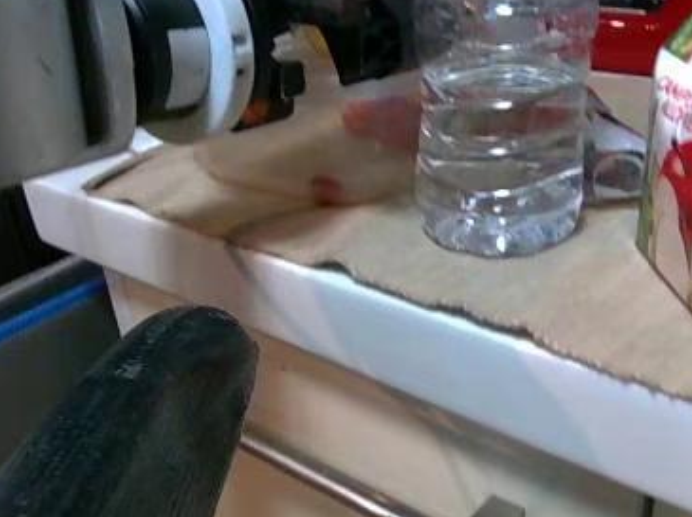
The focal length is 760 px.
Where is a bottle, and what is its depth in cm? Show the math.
Position in the image: (505, 71)
Endpoints: (418, 41), (590, 41)
Size in pixels = 590 - 418 = 172 px
Actual size ~ 5.7 cm
Distance from the camera = focal length * actual size / size in pixels = 760 * 5.7 / 172 = 25.2 cm
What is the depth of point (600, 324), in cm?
22.7
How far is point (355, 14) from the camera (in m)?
0.254
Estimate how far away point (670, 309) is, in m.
0.232
